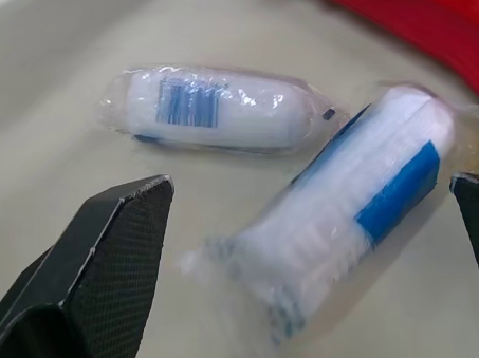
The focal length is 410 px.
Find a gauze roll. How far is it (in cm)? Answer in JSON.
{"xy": [186, 107], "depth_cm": 15.5}
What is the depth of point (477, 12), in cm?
15.7
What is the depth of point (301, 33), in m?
0.19
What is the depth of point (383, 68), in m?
0.17
